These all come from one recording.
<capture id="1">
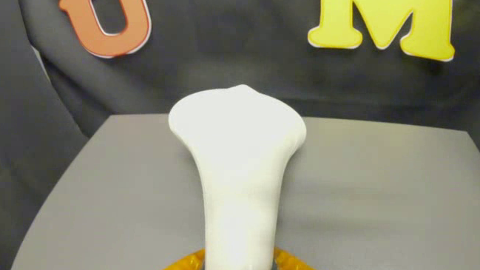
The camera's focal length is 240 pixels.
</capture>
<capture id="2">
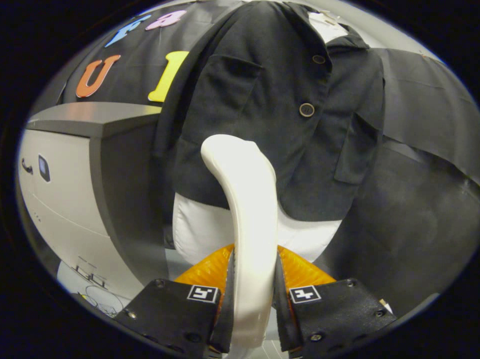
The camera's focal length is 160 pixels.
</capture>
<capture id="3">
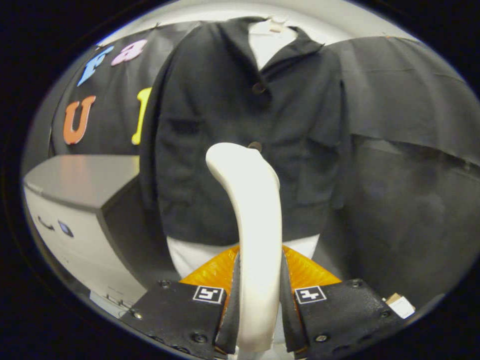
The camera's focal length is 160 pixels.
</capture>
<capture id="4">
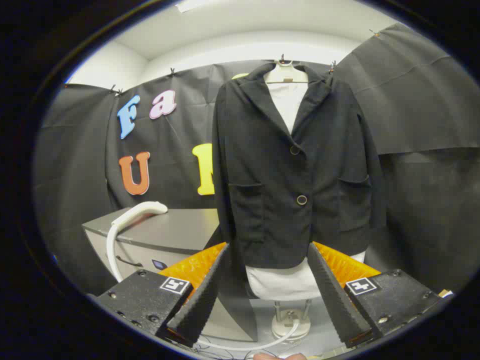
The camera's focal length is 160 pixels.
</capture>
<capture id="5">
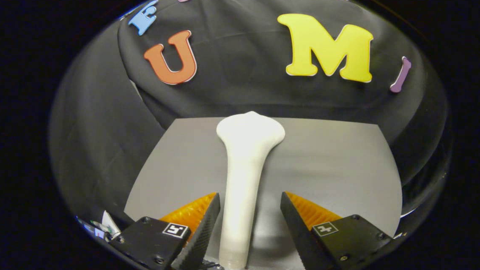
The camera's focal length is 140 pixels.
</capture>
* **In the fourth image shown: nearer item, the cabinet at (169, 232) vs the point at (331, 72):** The cabinet at (169, 232).
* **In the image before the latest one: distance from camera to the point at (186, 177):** 89.4 cm.
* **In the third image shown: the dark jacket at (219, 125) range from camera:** 22.8 cm.
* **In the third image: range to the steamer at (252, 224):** 11.0 cm.
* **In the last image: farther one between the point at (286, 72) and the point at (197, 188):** The point at (286, 72).
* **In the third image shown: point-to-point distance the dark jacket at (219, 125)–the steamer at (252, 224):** 18.0 cm.
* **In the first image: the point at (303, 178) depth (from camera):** 21.3 cm.
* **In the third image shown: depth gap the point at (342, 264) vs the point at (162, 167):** 27.6 cm.
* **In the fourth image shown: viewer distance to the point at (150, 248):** 28.8 cm.
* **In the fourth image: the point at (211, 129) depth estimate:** 85.8 cm.
